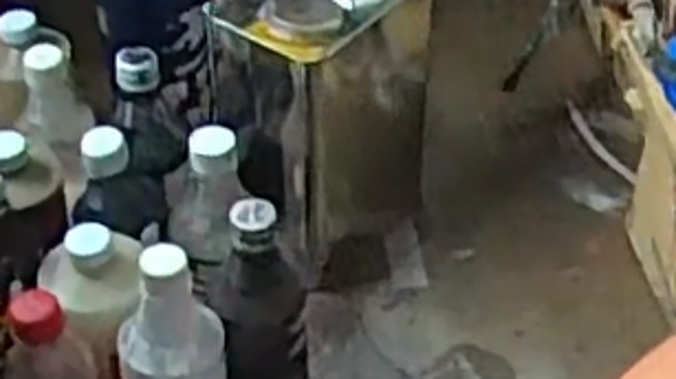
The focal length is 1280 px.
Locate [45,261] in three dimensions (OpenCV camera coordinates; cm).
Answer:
(-19.7, 4.8, 87.0)

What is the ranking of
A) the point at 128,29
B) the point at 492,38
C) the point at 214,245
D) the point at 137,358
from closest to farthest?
the point at 137,358 → the point at 214,245 → the point at 128,29 → the point at 492,38

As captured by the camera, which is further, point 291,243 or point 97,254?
point 291,243

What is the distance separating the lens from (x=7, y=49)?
103.3 cm

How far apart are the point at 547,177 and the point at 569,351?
0.194m

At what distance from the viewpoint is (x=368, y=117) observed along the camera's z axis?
1140 millimetres

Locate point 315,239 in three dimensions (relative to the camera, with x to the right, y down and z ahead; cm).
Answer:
(-1.7, 3.9, 101.4)

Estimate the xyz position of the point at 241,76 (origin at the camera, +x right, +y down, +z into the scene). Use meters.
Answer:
(-0.074, -0.086, 0.979)

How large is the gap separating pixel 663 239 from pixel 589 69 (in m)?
0.239

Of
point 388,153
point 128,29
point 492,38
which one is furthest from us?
point 492,38

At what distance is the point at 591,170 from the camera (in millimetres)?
1118

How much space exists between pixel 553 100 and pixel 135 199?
1.404 ft

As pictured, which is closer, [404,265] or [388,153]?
[404,265]

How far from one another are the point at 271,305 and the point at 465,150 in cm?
38.1

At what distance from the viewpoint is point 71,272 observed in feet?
2.768

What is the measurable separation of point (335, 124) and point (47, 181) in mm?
303

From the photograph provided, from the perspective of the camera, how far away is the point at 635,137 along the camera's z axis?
46.08 inches

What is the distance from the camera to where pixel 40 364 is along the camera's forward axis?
79.2 cm

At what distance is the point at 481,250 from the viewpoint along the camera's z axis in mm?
1041

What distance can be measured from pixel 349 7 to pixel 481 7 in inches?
18.36

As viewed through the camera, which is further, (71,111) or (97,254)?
(71,111)

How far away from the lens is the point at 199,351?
2.685 feet

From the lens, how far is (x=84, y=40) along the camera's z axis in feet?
4.314
